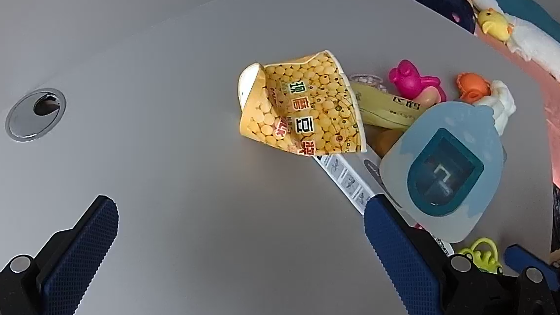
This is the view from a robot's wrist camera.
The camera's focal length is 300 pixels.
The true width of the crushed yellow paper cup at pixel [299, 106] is 7.7cm.
